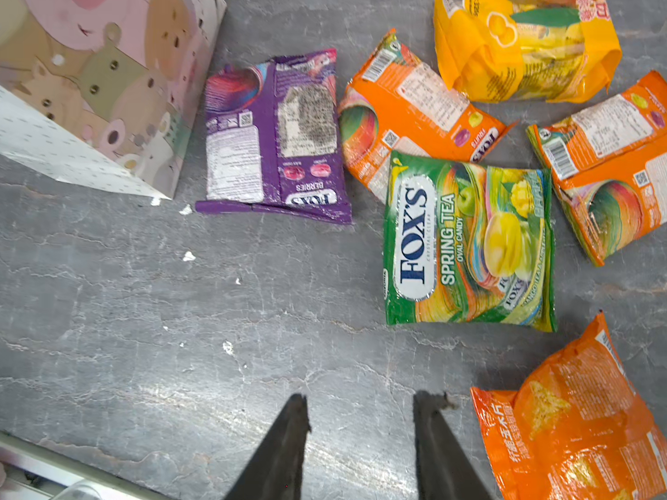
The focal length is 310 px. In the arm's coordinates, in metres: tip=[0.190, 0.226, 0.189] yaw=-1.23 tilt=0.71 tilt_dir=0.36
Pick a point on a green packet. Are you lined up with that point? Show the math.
Green packet: at (468, 227)
Going straight down, the gripper lands at: (357, 349)
Gap right in the picture: about 0.093 m
Gap up in the picture: about 0.094 m
Picture right, in the arm's axes = (cos(yaw), sin(yaw)) = (cos(-1.23), sin(-1.23)) = (0.334, -0.942)
Picture up, in the arm's axes = (-sin(yaw), cos(yaw)) = (0.942, 0.334)
Move = gap right * picture right + gap up * picture up = 0.093 * (0.334, -0.942) + 0.094 * (0.942, 0.334) = (0.120, -0.056) m
Target = tip + move = (0.190, 0.226) + (0.120, -0.056) = (0.310, 0.170) m
Length of the move = sqrt(0.120^2 + (-0.056)^2) = 0.132 m
Lined up (within 0.02 m)? 0.132 >= 0.02, so no
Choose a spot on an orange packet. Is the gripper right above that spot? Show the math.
Orange packet: at (581, 454)
Going straight down, the gripper lands at: (357, 349)
Gap right in the picture: about 0.168 m
Gap up in the picture: about -0.069 m
Picture right, in the arm's axes = (cos(yaw), sin(yaw)) = (cos(-1.23), sin(-1.23)) = (0.334, -0.942)
Picture up, in the arm's axes = (-sin(yaw), cos(yaw)) = (0.942, 0.334)
Move = gap right * picture right + gap up * picture up = 0.168 * (0.334, -0.942) + (-0.069) * (0.942, 0.334) = (-0.009, -0.181) m
Target = tip + move = (0.190, 0.226) + (-0.009, -0.181) = (0.181, 0.045) m
Length of the move = sqrt((-0.009)^2 + (-0.181)^2) = 0.181 m
Lined up (within 0.02 m)? 0.181 >= 0.02, so no
